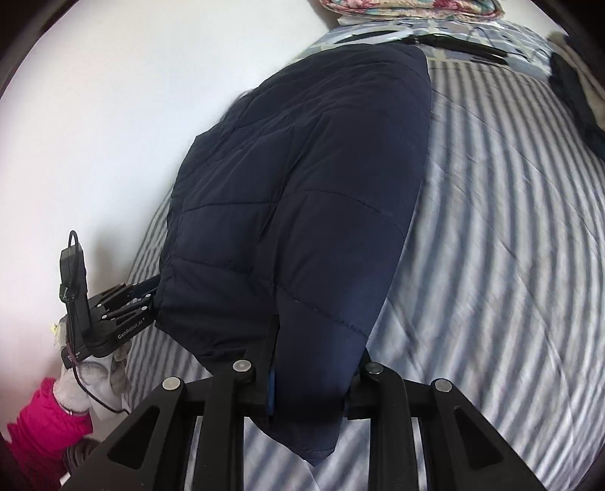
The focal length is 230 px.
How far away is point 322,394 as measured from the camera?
80mm

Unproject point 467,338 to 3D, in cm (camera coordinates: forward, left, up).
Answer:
(11.9, -10.7, -4.9)

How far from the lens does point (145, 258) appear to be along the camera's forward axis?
36.0cm

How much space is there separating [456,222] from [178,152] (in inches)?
19.32

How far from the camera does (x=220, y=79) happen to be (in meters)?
0.40

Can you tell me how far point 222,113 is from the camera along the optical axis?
1.467 feet

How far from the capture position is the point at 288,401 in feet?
0.28

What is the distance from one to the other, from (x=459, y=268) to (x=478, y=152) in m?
0.13

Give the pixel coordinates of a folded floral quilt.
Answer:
(408, 7)

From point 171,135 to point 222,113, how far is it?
143 millimetres

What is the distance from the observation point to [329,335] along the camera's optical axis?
0.09 meters

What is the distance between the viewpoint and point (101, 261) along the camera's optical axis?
0.31 m

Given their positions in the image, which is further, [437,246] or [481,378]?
[437,246]

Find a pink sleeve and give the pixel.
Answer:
[45,419]

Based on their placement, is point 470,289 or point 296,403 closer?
point 296,403

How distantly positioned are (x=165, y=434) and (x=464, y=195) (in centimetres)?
23.4

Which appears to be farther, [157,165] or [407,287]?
[157,165]

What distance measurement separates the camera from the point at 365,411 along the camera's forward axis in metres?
0.07

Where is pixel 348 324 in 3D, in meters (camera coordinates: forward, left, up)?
(0.088, -0.018, -0.024)
